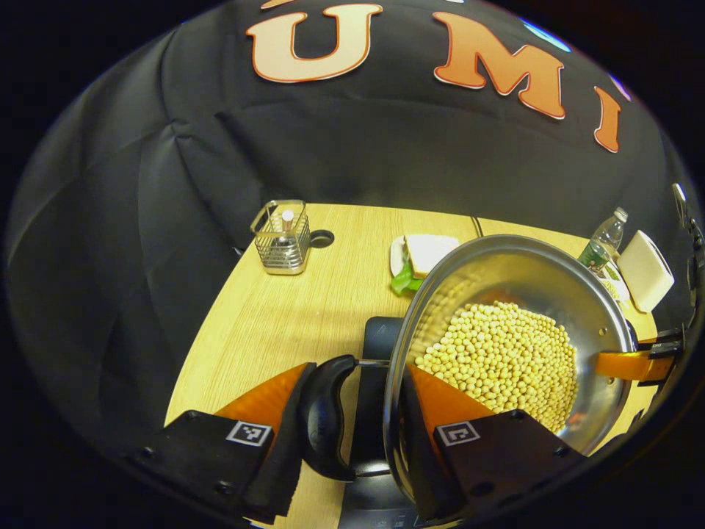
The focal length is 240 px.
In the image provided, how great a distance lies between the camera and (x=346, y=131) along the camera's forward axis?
432 millimetres

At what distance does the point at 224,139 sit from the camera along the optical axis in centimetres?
46.3

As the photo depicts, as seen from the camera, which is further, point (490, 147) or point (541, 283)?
point (490, 147)

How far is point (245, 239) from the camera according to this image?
71.4 centimetres

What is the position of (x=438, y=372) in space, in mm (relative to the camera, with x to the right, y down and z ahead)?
(68, 96, 157)

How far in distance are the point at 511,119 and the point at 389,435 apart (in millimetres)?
551

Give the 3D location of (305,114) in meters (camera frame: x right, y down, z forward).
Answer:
(-0.104, -0.375, 0.403)

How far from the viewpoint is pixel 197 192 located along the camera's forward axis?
54.9cm

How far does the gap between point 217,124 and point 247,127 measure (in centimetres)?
9.6

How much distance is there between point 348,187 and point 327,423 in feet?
1.915

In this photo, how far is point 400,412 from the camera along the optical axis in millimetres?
91

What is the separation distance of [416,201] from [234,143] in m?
0.519

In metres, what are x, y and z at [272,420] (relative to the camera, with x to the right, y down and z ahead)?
(-0.034, 0.075, 0.074)

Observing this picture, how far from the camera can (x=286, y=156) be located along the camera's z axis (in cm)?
51.7

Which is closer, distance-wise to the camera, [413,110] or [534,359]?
[534,359]

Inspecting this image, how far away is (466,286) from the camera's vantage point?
0.610 ft

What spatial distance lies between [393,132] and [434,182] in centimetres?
17.3

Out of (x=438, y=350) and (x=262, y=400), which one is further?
(x=438, y=350)

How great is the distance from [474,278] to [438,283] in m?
0.058

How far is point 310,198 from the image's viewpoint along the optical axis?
63.4 cm

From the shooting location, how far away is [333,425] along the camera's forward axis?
0.087 m

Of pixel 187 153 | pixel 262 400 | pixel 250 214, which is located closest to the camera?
pixel 262 400

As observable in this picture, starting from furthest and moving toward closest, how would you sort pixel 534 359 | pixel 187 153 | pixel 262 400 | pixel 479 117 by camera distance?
pixel 187 153 → pixel 479 117 → pixel 534 359 → pixel 262 400
